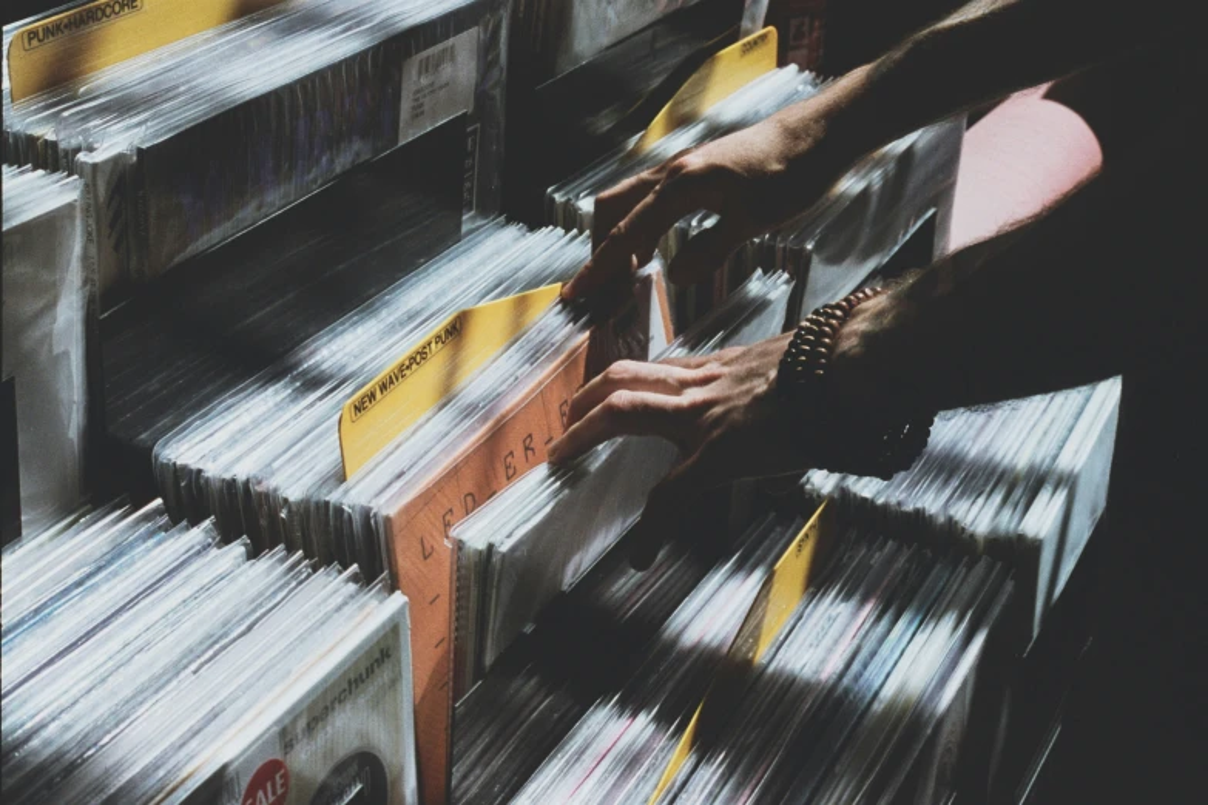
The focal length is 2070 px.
How far does the beaded bracelet lie from the point of view of this shot (m)? No need to be exact.
=> 1.3 m
Tell me if the yellow divider card at (755,636) is nearer to the camera than 0.8 m. Yes or no?
=> no
I'd like to know the distance between the beaded bracelet at (844,427) and point (198,59). Give it in m. No need to be exact.
=> 0.5 m
